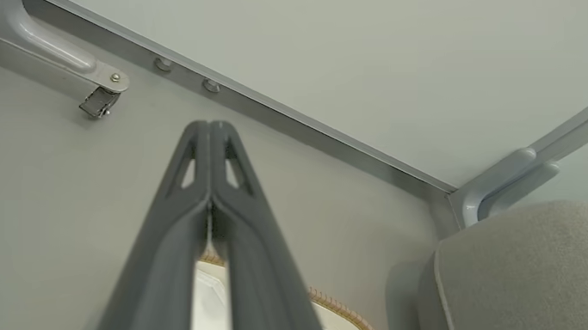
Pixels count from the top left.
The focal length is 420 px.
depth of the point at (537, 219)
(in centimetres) 62 cm
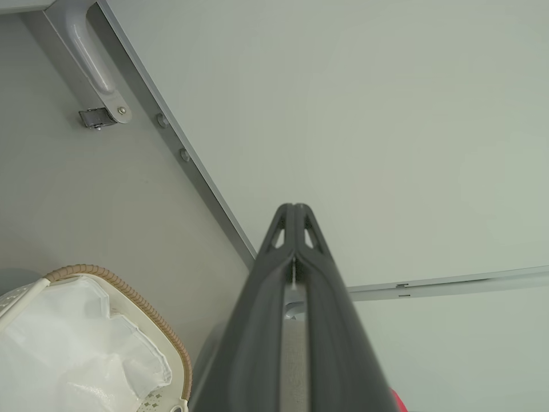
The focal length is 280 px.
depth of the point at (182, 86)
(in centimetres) 60 cm
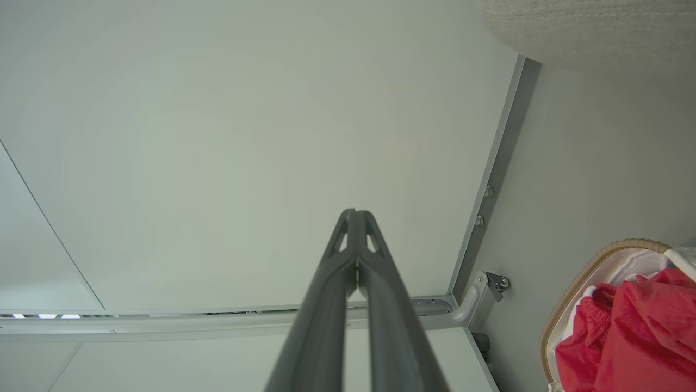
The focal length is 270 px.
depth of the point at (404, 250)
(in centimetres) 83 cm
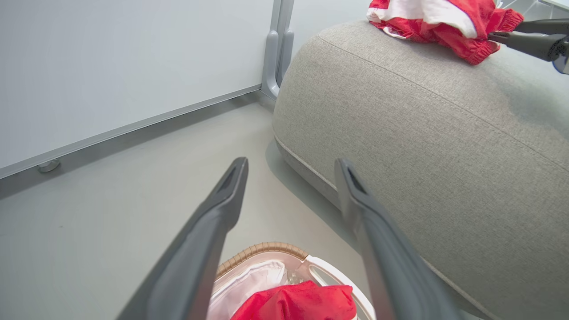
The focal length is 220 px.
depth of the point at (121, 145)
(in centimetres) 51 cm
